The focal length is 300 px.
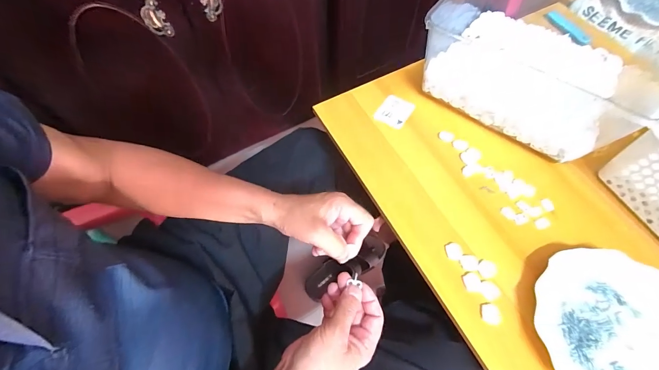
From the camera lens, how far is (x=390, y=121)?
0.51 m

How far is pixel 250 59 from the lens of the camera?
99.6 cm

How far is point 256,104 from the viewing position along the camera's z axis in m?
1.11

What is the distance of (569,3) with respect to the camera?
65.0 cm

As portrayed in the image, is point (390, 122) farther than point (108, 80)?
No

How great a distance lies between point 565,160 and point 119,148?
60.9 centimetres

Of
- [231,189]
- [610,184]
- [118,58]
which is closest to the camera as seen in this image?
[231,189]

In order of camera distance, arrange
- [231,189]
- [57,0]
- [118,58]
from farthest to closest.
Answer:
[118,58] > [57,0] > [231,189]

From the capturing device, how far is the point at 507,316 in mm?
369

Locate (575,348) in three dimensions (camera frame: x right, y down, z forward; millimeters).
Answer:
(284, 189, 349)

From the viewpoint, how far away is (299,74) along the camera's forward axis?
1.06 meters

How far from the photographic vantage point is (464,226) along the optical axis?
16.89 inches

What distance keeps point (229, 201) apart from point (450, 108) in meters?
0.39

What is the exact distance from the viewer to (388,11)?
891mm

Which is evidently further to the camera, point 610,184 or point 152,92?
point 152,92

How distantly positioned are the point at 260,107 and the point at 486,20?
0.78 m

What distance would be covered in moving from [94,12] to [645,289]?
3.072ft

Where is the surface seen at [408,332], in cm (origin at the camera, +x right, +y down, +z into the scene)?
(11.2, 20.8, 42.4)

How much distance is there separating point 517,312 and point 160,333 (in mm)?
402

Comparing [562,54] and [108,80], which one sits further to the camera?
[108,80]

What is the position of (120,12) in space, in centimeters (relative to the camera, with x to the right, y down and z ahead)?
(-38.4, -31.8, 55.4)

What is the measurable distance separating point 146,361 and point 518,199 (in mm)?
492

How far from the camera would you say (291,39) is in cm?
95.6
